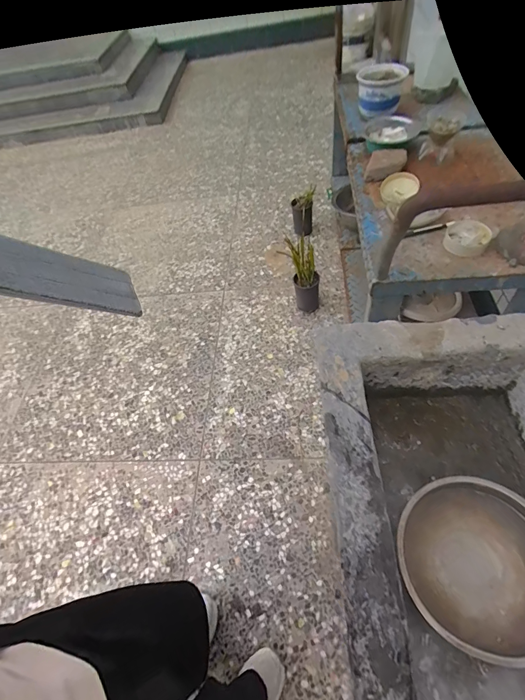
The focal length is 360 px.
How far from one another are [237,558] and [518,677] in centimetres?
82.5

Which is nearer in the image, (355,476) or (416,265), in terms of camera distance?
(355,476)

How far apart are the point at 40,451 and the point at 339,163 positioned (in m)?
2.02

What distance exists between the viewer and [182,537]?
1.24m

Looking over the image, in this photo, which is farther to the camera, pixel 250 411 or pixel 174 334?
pixel 174 334

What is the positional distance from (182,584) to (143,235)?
2.32 m

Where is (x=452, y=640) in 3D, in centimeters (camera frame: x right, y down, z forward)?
(27.4, 41.8, 51.2)

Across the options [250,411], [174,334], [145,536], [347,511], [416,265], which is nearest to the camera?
[347,511]

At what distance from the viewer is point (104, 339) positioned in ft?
6.22

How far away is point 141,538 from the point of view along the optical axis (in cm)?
125.9

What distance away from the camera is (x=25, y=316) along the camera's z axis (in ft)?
6.73

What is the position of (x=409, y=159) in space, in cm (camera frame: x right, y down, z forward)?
(45.5, -58.9, 110.0)

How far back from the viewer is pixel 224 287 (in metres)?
2.00

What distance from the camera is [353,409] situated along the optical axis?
2.118ft

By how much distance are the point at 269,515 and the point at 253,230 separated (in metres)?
1.73

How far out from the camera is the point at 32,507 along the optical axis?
1376 mm

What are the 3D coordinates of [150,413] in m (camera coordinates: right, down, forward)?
(-0.489, 0.278, 1.550)

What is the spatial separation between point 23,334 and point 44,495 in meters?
1.00

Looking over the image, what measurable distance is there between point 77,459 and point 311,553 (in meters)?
0.99

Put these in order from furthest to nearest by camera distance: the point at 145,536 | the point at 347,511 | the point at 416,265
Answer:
1. the point at 145,536
2. the point at 416,265
3. the point at 347,511

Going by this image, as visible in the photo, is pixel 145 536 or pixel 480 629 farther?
pixel 145 536

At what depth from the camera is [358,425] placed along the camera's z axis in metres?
0.62

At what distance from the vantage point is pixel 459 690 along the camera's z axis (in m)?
0.54
